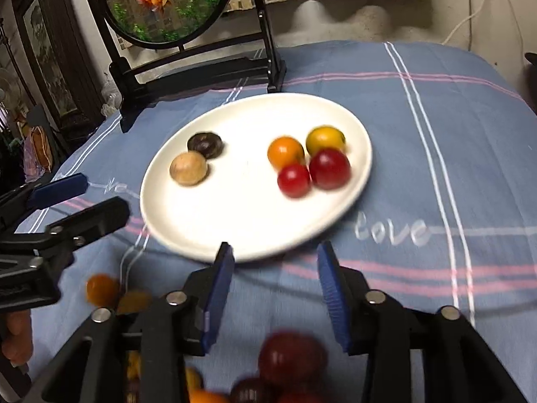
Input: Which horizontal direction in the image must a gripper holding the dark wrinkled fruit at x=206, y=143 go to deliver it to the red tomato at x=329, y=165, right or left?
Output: right
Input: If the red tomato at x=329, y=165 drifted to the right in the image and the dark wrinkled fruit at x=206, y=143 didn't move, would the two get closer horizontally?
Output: no
